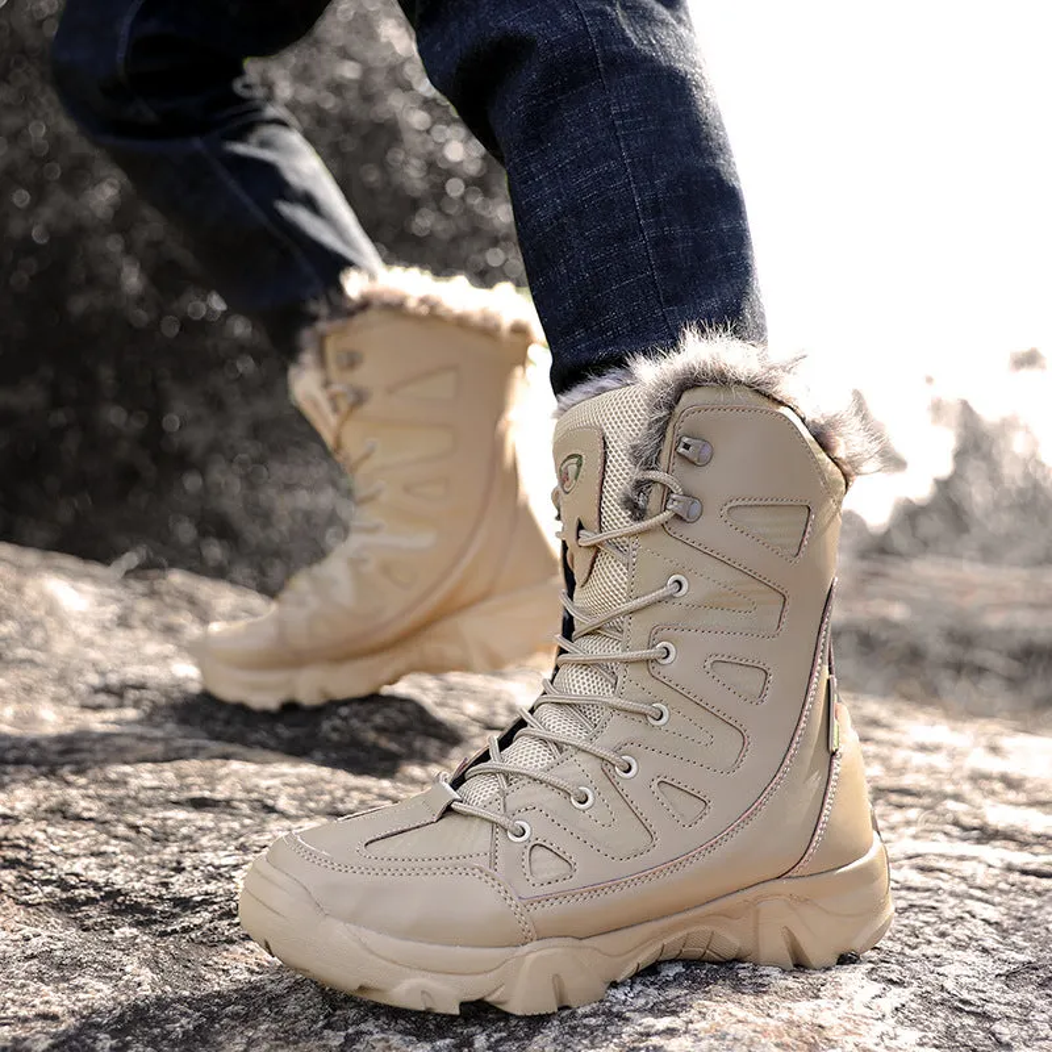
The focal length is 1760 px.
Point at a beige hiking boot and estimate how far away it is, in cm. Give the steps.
Location: (630, 735)
Edge pixels: (456, 1009), (840, 414)
Apparent size = sqrt((840 - 456)**2 + (1009 - 414)**2) = 708 px
Real size ~ 31.6 cm
Distance from the camera = focal length * real size / apparent size = 1760 * 31.6 / 708 = 78.6 cm
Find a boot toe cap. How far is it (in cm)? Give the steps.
Location: (399, 890)
Edge pixels: (267, 854), (527, 927)
Apparent size = sqrt((527 - 267)**2 + (927 - 854)**2) = 270 px
Real size ~ 11.6 cm
Distance from the camera = focal length * real size / apparent size = 1760 * 11.6 / 270 = 75.6 cm
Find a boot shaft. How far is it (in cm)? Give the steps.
Location: (424, 446)
Edge pixels: (418, 272), (424, 622)
Apparent size = sqrt((424 - 418)**2 + (622 - 272)**2) = 350 px
Real size ~ 23.3 cm
Distance from the camera = focal length * real size / apparent size = 1760 * 23.3 / 350 = 117.2 cm
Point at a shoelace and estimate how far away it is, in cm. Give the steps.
Location: (584, 658)
Edge pixels: (508, 836), (679, 484)
Apparent size = sqrt((679 - 508)**2 + (836 - 484)**2) = 391 px
Real size ~ 17.6 cm
Distance from the camera = focal length * real size / apparent size = 1760 * 17.6 / 391 = 79.2 cm
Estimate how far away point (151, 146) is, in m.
1.147
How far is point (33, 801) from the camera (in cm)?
97.5
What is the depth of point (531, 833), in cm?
77.0
